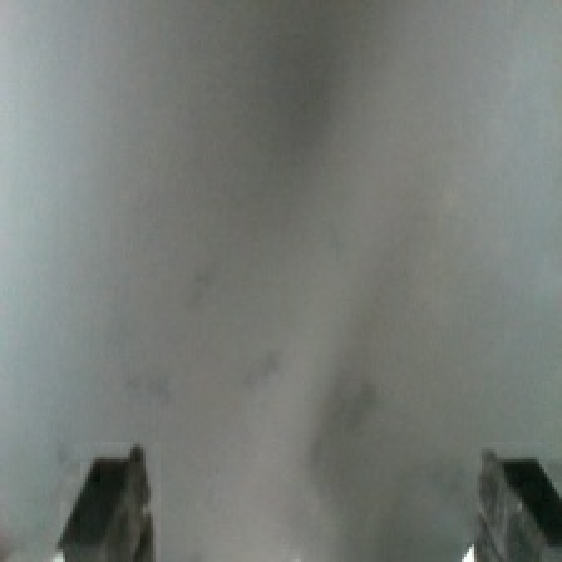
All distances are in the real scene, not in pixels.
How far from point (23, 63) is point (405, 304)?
roughly 0.132 m

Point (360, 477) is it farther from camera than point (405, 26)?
yep

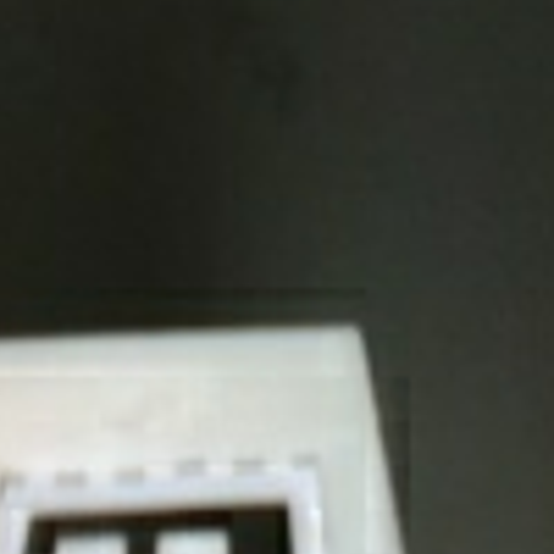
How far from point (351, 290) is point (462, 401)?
roughly 0.022 m

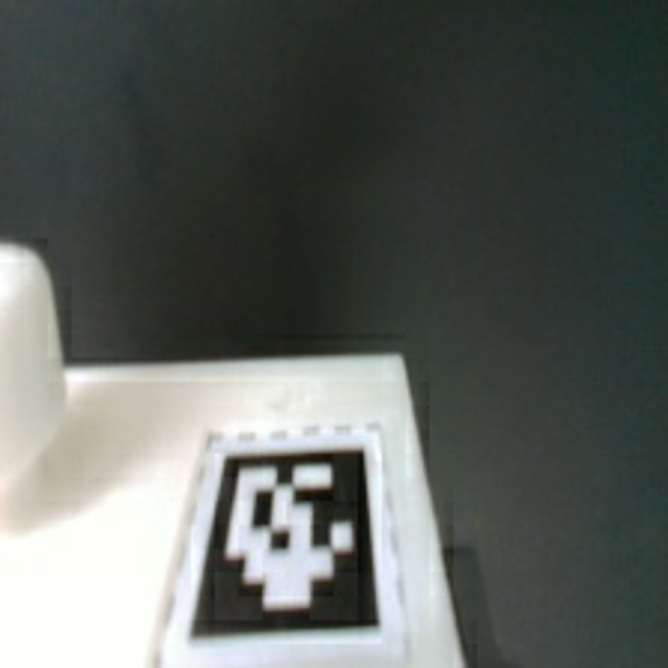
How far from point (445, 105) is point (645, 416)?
roughly 0.080 m

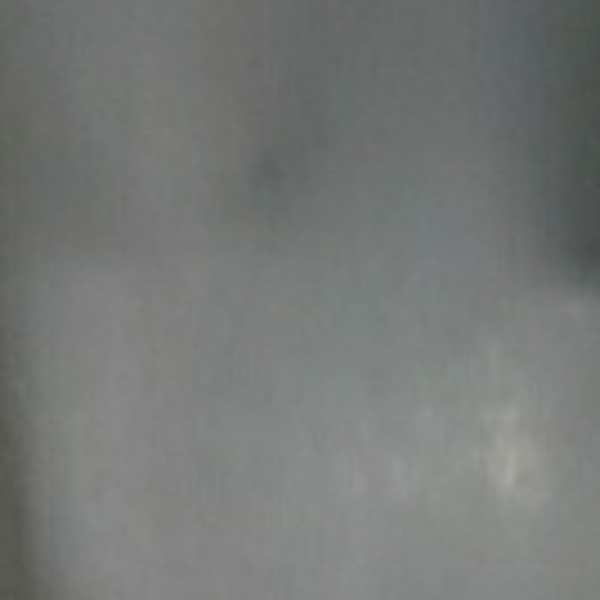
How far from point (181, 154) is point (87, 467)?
roughly 0.034 m

